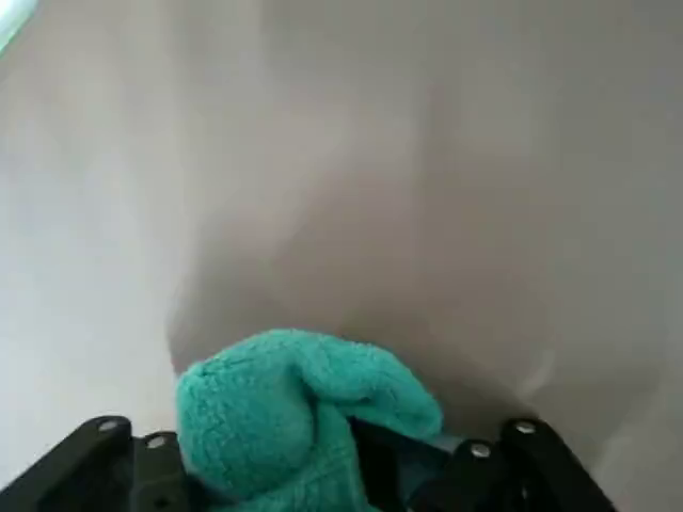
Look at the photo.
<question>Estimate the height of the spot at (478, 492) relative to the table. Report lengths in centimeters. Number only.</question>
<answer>3.6</answer>
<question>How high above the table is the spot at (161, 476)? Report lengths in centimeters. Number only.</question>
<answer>4.8</answer>
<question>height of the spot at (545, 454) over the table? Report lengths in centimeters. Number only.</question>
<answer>2.0</answer>
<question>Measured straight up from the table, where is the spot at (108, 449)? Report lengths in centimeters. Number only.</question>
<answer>4.2</answer>
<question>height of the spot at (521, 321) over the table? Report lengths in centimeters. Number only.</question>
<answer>0.0</answer>
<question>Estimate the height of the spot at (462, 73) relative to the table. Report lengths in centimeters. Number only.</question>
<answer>0.0</answer>
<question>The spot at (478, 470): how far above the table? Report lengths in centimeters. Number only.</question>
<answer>2.9</answer>
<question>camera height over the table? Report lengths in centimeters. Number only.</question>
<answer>10.4</answer>
